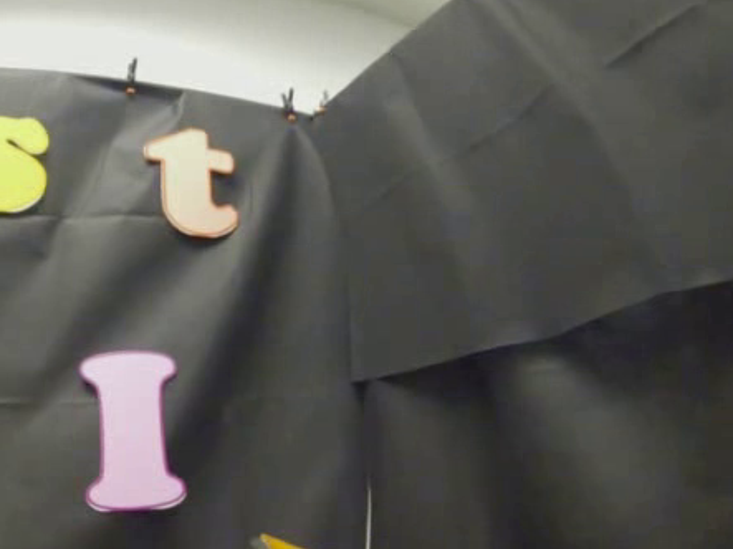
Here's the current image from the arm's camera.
[request] How far away does the spot at pixel (389, 98) sit from the point where this was shot?
Options: 105.5 centimeters | 31.3 centimeters | 57.5 centimeters | 193.6 centimeters
[reply] 105.5 centimeters
[request] At what distance from the camera does the spot at pixel (227, 37) appear?
Options: 165.8 centimeters | 79.1 centimeters | 54.6 centimeters | 114.5 centimeters
[reply] 165.8 centimeters
[request] What is the distance between the camera and the spot at pixel (65, 52)?
Options: 207.2 centimeters | 104.3 centimeters
[reply] 104.3 centimeters
[request] what is distance of the spot at pixel (144, 339) to the camera
Options: 141.6 centimeters | 81.3 centimeters | 46.7 centimeters | 26.8 centimeters
[reply] 81.3 centimeters
[request] Order the spot at pixel (479, 425) and the spot at pixel (242, 38) by distance to the camera: which is closest?
Options: the spot at pixel (242, 38) | the spot at pixel (479, 425)
[reply] the spot at pixel (479, 425)
